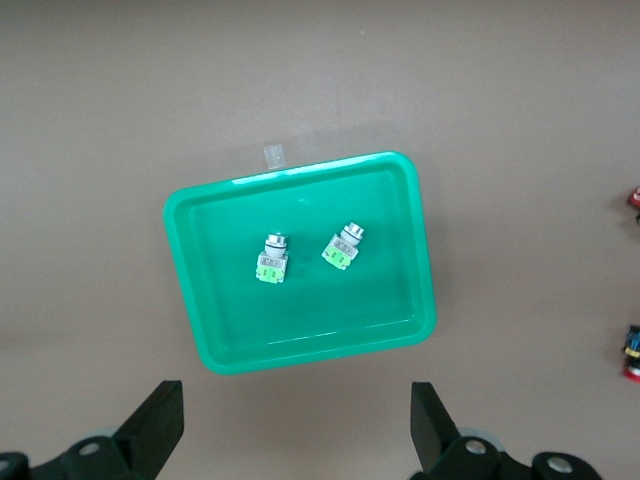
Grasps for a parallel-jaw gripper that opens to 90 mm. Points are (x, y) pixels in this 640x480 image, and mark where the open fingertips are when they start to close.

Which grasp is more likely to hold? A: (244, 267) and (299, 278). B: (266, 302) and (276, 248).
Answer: A

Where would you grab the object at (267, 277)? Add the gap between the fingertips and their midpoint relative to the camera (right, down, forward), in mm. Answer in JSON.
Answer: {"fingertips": [[253, 251], [295, 259]], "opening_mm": 58, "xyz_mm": [-67, 15, 536]}

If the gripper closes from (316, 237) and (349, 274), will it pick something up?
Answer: Yes

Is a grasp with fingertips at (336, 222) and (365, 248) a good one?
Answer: Yes

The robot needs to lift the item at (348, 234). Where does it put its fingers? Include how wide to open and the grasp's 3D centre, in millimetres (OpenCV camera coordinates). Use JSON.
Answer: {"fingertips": [[327, 230], [361, 254]], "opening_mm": 57, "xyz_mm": [29, -2, 531]}

